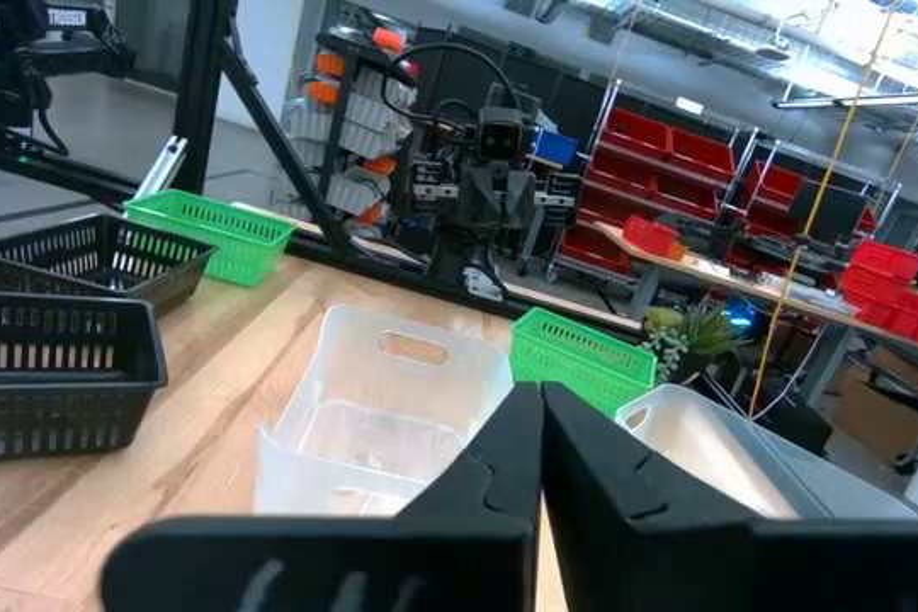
Prompt: Is the black basket at (51,371) right of the gripper or left of it?
Response: left

Prompt: How far forward until the jaws are level with the black basket at (51,371)? Use centimeters.
Response: 21.8

